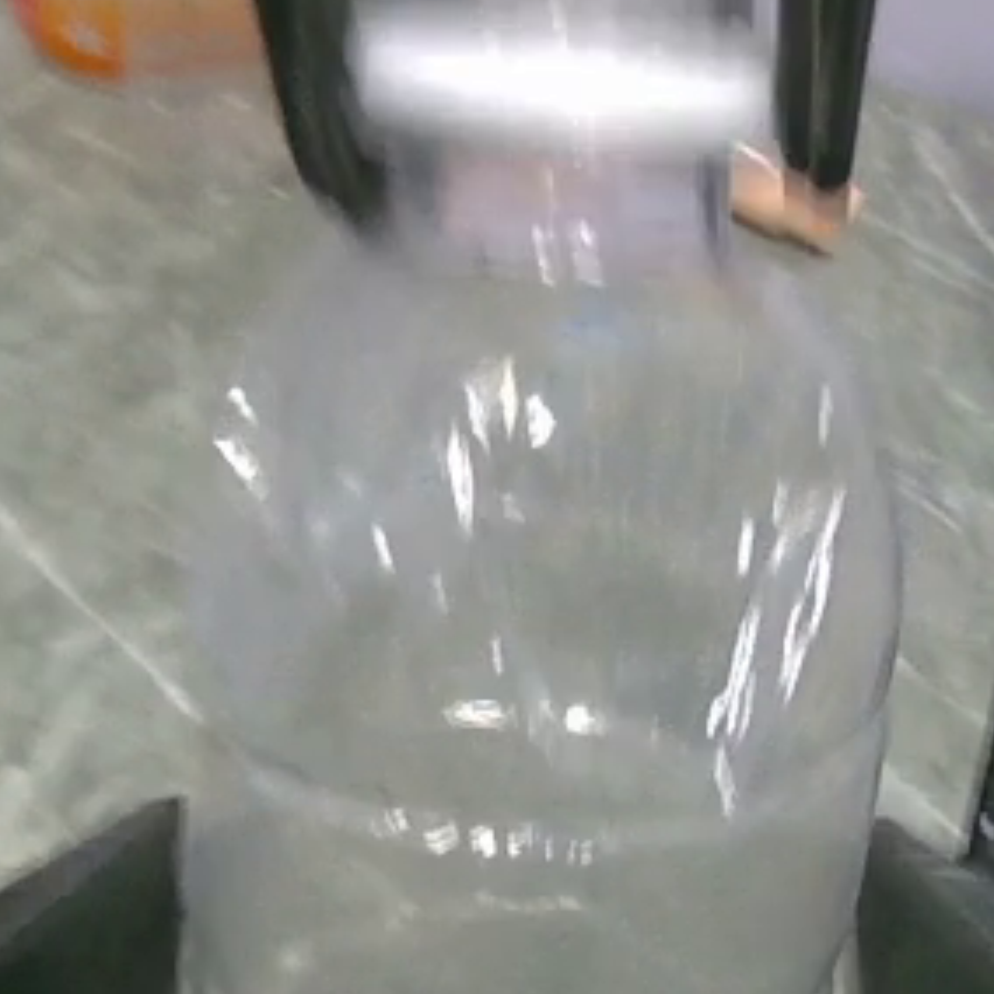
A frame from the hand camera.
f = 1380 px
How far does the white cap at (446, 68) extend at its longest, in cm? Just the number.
3.0

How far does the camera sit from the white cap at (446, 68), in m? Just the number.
0.096

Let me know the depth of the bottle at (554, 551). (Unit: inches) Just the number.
4.0

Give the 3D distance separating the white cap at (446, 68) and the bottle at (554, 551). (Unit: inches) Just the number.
1.4

